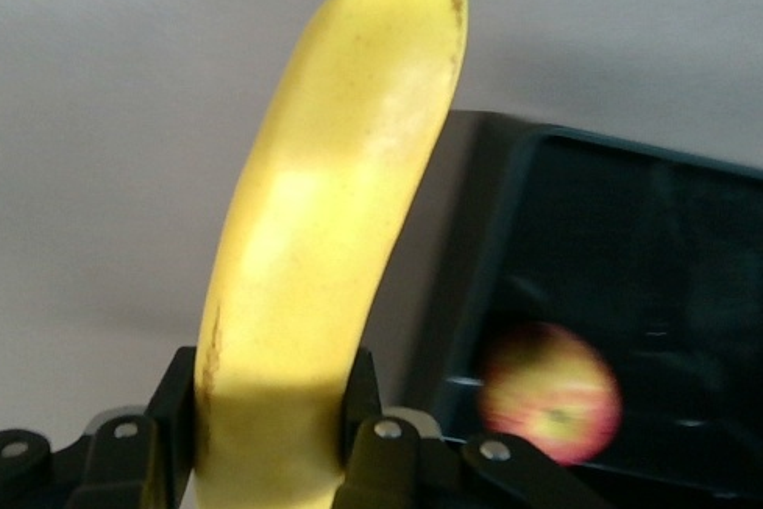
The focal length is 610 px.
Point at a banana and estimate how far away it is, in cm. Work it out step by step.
Position in the image: (326, 231)
Edge pixels: (228, 211), (390, 258)
Size in pixels = sqrt((390 - 228)^2 + (258 - 211)^2) = 169 px
Real size ≈ 3.7 cm
Distance from the camera = focal length * real size / size in pixels = 610 * 3.7 / 169 = 13.4 cm
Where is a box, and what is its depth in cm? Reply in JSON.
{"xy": [677, 261], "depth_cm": 37.3}
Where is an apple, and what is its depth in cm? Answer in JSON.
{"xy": [551, 392], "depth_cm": 32.3}
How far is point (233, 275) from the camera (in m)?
0.13
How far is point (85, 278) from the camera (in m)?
0.38
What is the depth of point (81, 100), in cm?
35.4
